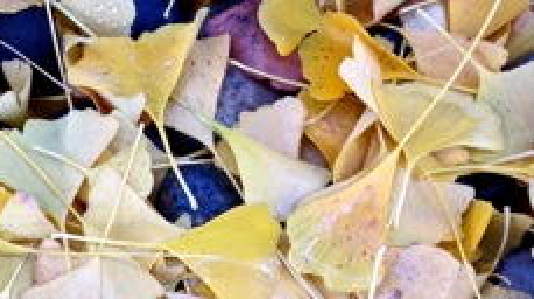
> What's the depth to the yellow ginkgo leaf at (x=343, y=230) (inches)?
approx. 26.9 in
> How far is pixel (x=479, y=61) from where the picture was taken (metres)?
approx. 0.706 m
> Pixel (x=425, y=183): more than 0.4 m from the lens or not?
yes
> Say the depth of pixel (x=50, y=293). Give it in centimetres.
approx. 68.4 cm
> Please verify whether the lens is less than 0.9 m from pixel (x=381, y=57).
yes
